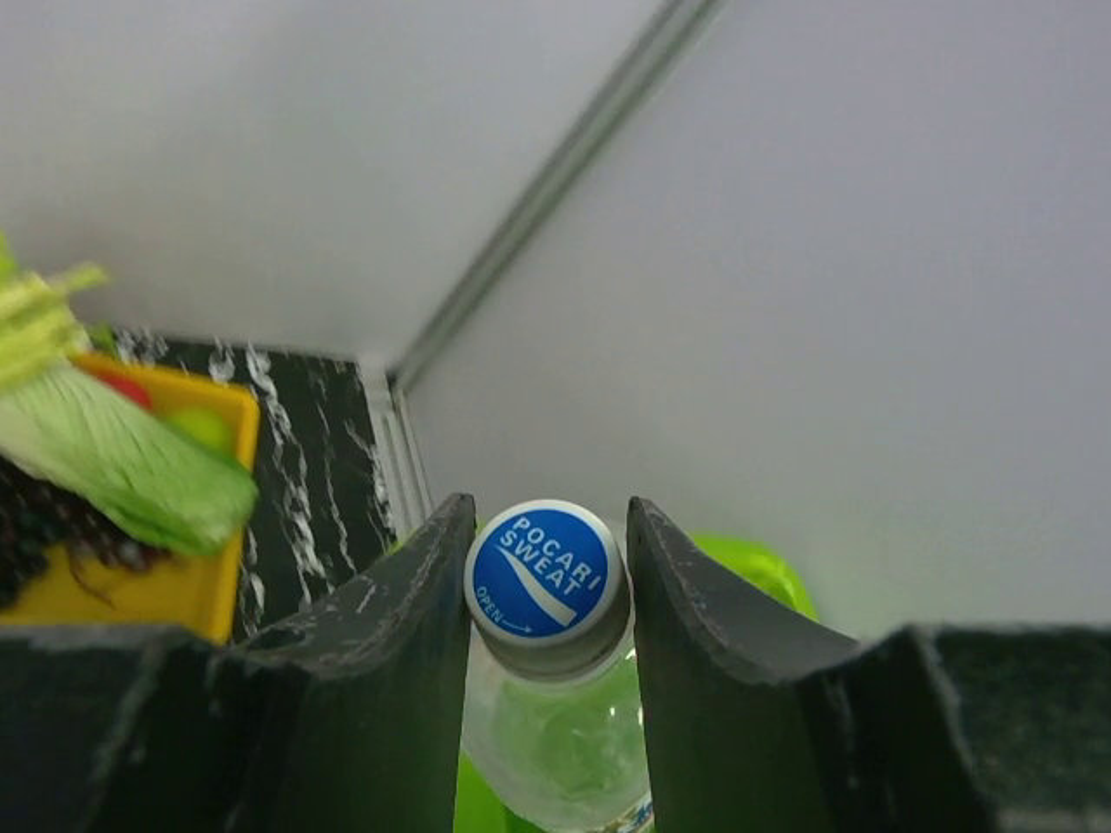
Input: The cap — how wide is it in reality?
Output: 2.7 centimetres
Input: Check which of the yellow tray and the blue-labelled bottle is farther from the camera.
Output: the yellow tray
